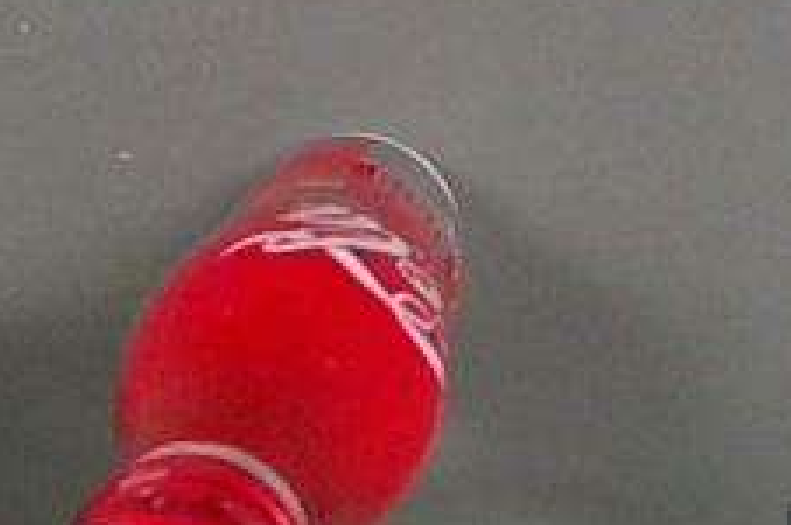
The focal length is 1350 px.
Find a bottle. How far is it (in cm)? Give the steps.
Location: (285, 351)
Opposite edges: (118, 392), (399, 490)
Size in pixels = √((399 − 118)² + (490 − 392)²) = 298 px
True size ≈ 4.3 cm
Distance from the camera = focal length × true size / size in pixels = 1350 × 4.3 / 298 = 19.5 cm
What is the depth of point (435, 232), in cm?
28.4
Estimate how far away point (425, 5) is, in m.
0.32
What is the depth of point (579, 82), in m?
0.32
